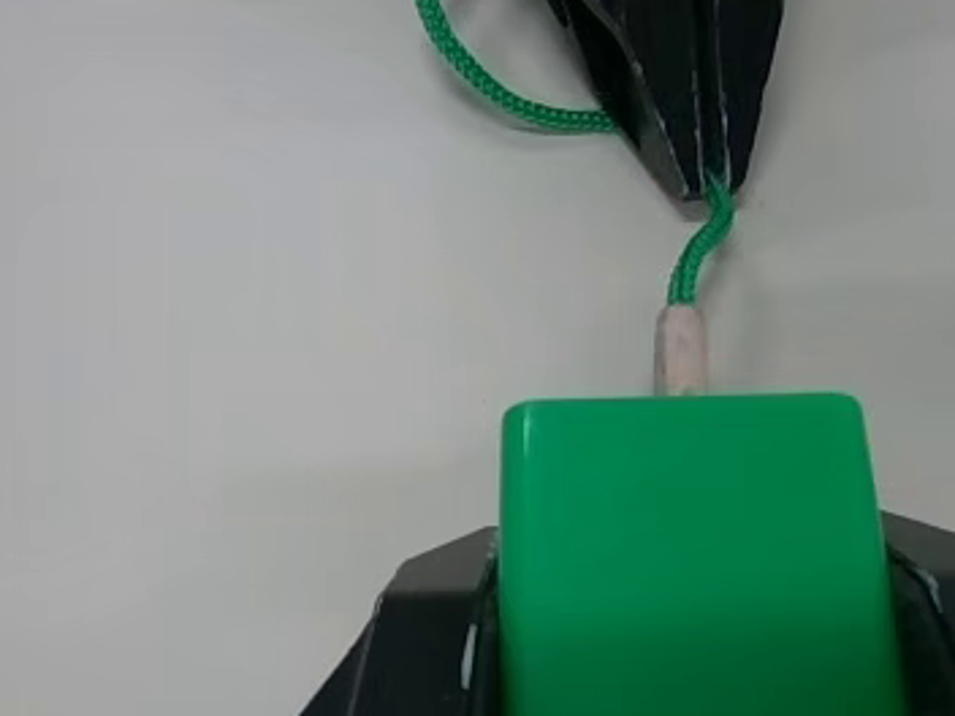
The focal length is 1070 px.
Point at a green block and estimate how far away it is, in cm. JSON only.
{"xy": [693, 576], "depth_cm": 7.4}
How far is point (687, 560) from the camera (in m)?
0.075
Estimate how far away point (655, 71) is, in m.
0.117
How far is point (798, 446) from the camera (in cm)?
7.9
